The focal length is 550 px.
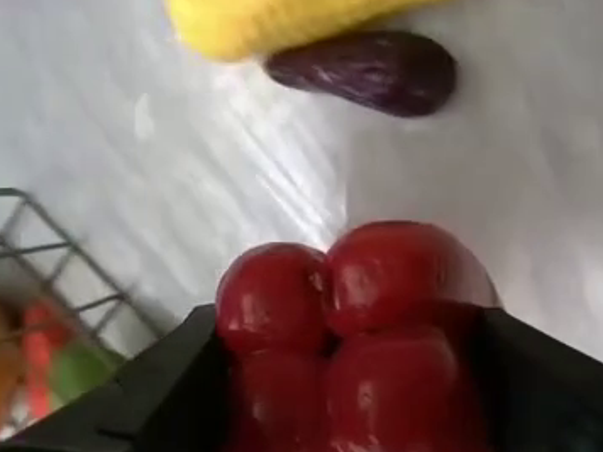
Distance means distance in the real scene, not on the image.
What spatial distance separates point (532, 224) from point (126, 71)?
0.15m

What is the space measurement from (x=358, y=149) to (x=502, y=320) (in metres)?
0.10

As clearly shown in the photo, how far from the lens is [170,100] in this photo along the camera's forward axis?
0.20 meters

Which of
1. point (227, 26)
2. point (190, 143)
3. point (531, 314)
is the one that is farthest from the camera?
point (190, 143)

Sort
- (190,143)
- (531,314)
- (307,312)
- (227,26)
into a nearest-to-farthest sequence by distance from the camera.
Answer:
(307,312), (227,26), (531,314), (190,143)

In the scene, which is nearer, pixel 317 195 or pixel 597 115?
pixel 597 115

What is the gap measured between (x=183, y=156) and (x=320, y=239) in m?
0.06

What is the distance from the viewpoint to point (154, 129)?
0.21 meters

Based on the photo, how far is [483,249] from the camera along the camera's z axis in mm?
178

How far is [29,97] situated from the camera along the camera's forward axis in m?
0.22

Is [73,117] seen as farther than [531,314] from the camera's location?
Yes

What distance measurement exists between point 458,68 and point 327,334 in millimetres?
110

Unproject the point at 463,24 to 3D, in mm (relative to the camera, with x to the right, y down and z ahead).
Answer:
(48, -60, 165)

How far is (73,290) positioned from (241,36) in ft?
0.47

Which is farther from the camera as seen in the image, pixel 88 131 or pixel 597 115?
pixel 88 131

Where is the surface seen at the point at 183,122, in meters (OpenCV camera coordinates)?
(-0.043, -0.038, 0.202)

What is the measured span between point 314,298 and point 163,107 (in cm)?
13.6

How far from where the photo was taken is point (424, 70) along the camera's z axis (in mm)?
157

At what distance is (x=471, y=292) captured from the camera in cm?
9.5

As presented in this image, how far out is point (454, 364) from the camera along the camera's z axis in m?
0.08

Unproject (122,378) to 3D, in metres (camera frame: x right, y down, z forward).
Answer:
(-0.024, 0.021, 0.074)

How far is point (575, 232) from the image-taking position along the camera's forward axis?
0.17 meters

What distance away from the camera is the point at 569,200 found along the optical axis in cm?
16.6
